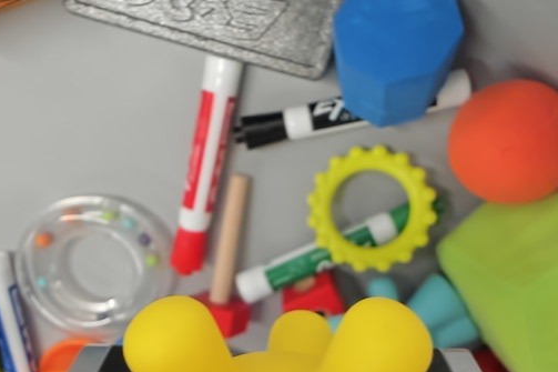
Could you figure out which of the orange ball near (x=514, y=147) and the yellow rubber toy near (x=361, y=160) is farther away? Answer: The yellow rubber toy.
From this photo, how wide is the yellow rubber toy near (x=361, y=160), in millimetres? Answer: 64 mm.
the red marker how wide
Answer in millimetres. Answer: 17 mm.
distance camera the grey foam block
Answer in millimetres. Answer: 264 mm.
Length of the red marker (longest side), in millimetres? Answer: 121 mm.
